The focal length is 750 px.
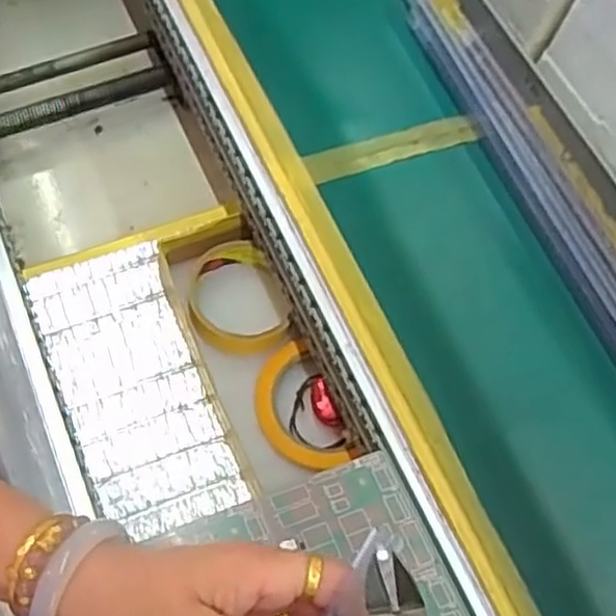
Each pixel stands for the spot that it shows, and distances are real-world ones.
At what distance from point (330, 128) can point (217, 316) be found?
160mm

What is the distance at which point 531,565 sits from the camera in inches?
17.29

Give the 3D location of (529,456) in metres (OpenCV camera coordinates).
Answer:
(0.129, 0.093, 0.480)

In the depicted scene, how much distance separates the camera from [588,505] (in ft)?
1.524

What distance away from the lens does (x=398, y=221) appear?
1.801ft

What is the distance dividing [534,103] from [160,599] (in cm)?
45.5

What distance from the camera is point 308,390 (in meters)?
0.572

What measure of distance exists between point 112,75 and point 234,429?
1.143 ft

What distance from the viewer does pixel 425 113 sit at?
1.935 feet

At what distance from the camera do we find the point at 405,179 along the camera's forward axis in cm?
56.2

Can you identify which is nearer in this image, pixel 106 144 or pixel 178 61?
pixel 178 61

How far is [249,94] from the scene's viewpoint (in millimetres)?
572

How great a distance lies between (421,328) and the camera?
51.8cm

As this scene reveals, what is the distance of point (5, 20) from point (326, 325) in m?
0.533

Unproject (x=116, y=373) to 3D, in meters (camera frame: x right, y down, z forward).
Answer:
(-0.152, 0.052, 0.570)

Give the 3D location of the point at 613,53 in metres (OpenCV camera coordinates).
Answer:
(0.213, -0.179, 0.624)

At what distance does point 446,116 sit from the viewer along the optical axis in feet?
1.943

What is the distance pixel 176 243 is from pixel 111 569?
340 millimetres

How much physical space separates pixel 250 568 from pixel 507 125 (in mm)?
411
